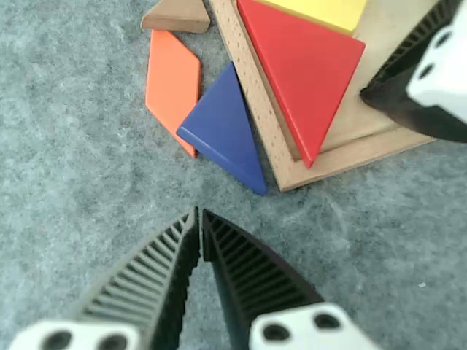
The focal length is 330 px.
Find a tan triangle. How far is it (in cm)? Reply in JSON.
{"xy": [171, 14], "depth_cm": 15.1}
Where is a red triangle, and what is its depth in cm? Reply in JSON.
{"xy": [309, 60], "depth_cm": 14.1}
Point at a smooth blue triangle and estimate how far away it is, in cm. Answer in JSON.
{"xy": [216, 127], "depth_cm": 14.0}
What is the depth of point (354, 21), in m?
0.144
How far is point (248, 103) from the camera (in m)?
0.143
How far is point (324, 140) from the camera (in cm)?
13.9
